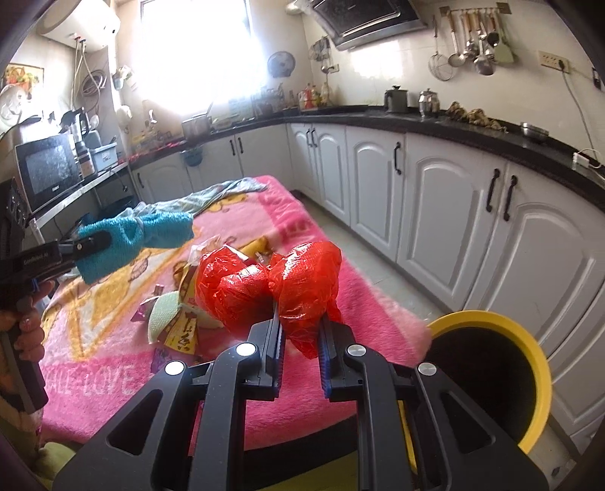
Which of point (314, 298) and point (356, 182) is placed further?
point (356, 182)

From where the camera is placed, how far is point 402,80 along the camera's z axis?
3.541ft

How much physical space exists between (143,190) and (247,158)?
0.871 metres

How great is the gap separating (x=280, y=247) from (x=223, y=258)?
27.0cm

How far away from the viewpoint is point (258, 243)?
42.9 centimetres

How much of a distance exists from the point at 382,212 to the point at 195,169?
1.363 meters

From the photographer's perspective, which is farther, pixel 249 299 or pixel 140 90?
pixel 140 90

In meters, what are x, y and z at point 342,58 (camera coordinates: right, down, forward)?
(0.352, -1.609, 1.449)

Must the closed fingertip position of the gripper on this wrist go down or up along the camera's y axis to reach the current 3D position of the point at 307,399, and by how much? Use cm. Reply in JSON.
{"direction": "down", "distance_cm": 11.4}

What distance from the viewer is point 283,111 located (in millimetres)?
1872

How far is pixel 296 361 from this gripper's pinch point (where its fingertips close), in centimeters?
14.0

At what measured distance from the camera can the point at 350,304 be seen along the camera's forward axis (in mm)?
288

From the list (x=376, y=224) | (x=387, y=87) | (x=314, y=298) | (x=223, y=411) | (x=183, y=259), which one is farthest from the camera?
(x=387, y=87)

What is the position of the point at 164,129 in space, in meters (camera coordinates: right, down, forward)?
(-1.265, -1.104, 1.678)

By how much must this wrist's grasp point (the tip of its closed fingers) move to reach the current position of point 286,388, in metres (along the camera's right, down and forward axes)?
(-0.016, 0.110, 0.081)

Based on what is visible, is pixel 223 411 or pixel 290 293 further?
pixel 290 293

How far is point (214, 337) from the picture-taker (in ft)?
0.903

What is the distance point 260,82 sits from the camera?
72.52 inches

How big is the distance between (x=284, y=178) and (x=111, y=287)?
1.676m

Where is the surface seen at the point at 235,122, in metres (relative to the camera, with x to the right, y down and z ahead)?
(-0.595, -1.136, 1.821)

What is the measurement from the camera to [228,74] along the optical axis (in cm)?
168.2

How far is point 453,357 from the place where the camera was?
31.7cm

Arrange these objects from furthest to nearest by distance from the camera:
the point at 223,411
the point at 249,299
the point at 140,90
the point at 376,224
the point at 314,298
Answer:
the point at 140,90 > the point at 376,224 > the point at 249,299 > the point at 314,298 > the point at 223,411

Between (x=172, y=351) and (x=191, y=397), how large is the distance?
0.706 feet

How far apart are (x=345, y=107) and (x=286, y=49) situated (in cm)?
127.5

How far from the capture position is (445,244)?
70.2 cm

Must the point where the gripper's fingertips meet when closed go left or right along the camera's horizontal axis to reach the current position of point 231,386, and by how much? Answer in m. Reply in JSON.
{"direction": "left", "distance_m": 0.022}
